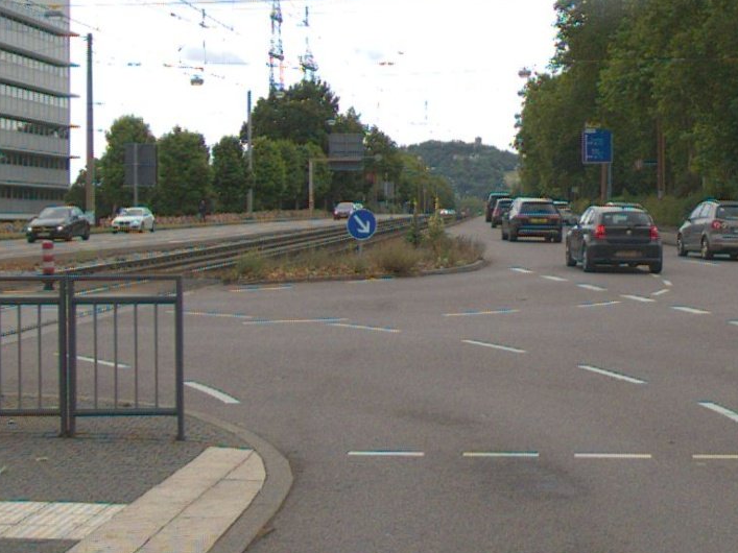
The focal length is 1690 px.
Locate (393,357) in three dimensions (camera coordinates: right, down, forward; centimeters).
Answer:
(25, 79, 1741)

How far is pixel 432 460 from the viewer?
10532 millimetres

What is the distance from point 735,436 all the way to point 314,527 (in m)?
4.08

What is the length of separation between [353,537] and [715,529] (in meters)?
1.78

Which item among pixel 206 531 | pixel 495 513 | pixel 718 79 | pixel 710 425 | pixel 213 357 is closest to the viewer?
pixel 206 531

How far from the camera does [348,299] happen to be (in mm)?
26906

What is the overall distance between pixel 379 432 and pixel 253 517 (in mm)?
3287

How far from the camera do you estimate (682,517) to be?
852cm

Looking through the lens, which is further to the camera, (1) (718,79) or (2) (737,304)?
(1) (718,79)

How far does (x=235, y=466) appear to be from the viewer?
10.3 meters

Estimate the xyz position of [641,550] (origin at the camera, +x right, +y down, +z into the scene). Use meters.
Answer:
(1.26, 1.22, 7.79)

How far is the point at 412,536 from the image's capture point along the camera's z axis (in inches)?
322

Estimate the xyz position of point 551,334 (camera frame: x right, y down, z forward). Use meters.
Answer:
(2.18, 0.66, 20.09)

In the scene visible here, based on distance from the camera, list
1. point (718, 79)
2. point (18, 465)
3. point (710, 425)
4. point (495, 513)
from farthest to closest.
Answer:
point (718, 79)
point (710, 425)
point (18, 465)
point (495, 513)

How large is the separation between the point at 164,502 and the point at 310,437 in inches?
105

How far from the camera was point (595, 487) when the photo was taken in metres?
9.46

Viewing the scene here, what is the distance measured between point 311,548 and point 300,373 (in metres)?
8.03

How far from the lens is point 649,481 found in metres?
9.68

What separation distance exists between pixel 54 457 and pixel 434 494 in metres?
2.54

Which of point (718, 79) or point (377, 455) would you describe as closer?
point (377, 455)

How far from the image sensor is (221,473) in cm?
989

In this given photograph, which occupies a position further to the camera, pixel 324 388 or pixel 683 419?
pixel 324 388

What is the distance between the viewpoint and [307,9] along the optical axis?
5221 cm
